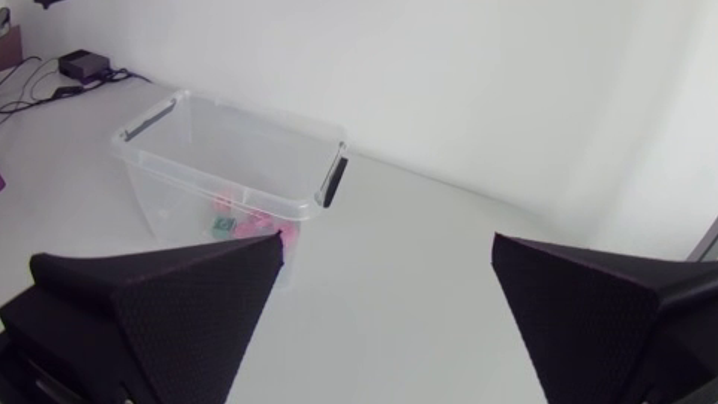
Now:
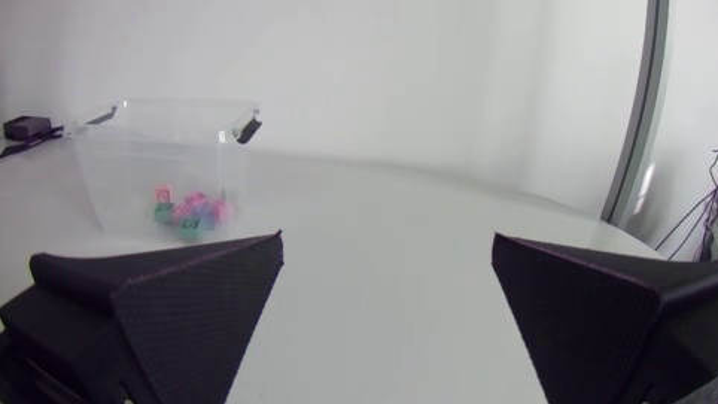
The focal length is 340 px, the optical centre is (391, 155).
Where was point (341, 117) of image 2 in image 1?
[433, 129]
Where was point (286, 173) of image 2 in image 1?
[363, 183]
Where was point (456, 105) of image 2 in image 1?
[556, 145]
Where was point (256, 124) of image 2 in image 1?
[342, 163]
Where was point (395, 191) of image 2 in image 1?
[473, 231]
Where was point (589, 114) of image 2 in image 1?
[679, 183]
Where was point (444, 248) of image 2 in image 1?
[508, 322]
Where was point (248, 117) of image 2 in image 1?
[334, 152]
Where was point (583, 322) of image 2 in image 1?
on the gripper
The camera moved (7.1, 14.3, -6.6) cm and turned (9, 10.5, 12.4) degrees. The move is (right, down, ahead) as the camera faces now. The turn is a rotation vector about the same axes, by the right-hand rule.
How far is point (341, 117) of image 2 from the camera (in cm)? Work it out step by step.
Match in image 1: (433, 129)
Lens distortion: small
Without the rotation = (433, 129) rotated by (-9, -10.5, -12.4) degrees = (370, 181)
Parallax in y = 181 - 117 = 64 px
Pixels from centre = 181 - 155 = 26 px
Depth = (focal length * move down - pixels from centre * move ahead) / parallax = (340 * 14.3 - 26 * (-6.6)) / 64 = (4862 - (-171.6)) / 64 = 5033.6 / 64 = 78.7 cm
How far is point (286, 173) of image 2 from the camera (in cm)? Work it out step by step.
Match in image 1: (363, 183)
Lens distortion: small
Without the rotation = (363, 183) rotated by (-9, -10.5, -12.4) degrees = (310, 252)
Parallax in y = 252 - 173 = 79 px
Pixels from centre = 252 - 155 = 97 px
Depth = (focal length * move down - pixels from centre * move ahead) / parallax = (340 * 14.3 - 97 * (-6.6)) / 79 = (4862 - (-640.2)) / 79 = 5502.2 / 79 = 69.6 cm
